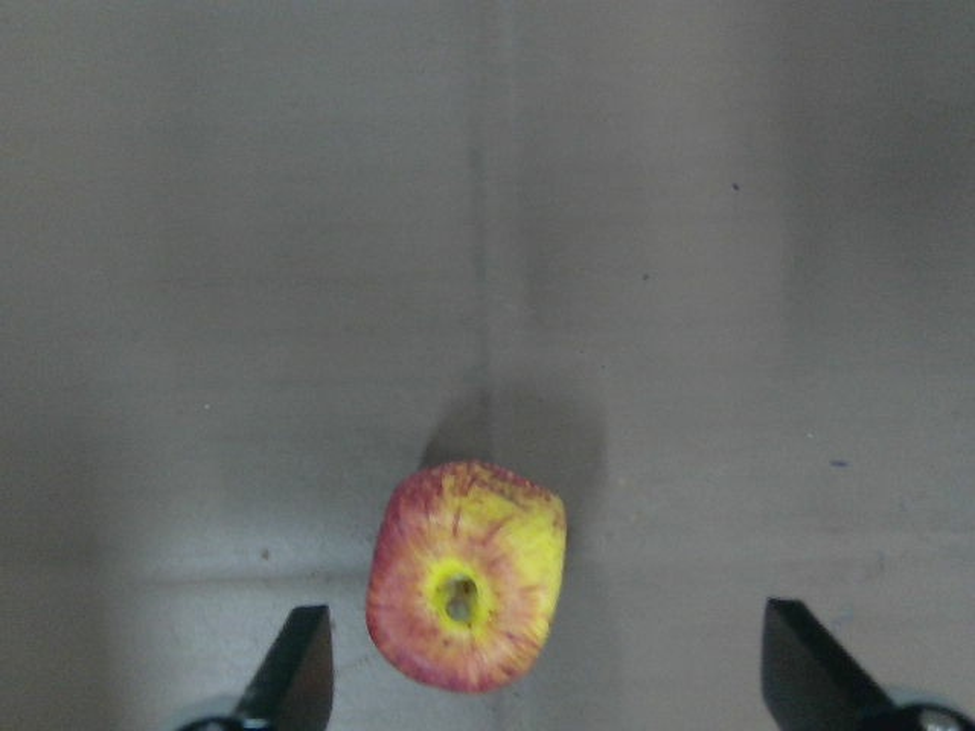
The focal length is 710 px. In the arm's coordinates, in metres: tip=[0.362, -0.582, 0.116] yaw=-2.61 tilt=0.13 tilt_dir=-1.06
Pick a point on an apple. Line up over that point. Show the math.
Apple: at (465, 579)
Where the gripper would land: (533, 571)
Offset right in the image ≈ -0.020 m
Offset up in the image ≈ -0.003 m
Image right, in the arm's axes = (cos(yaw), sin(yaw)) = (cos(-2.61), sin(-2.61)) = (-0.862, -0.507)
Image up, in the arm's axes = (-sin(yaw), cos(yaw)) = (0.507, -0.862)
Move = offset right × image right + offset up × image up = -0.020 × (-0.862, -0.507) + (-0.003) × (0.507, -0.862) = (0.016, 0.013) m
Goal = tip + move = (0.362, -0.582) + (0.016, 0.013) = (0.378, -0.569) m
Distance to move = √(0.016² + 0.013²) = 0.021 m
Lined up before moving (within 0.02 m)? 0.021 ≥ 0.02, so no
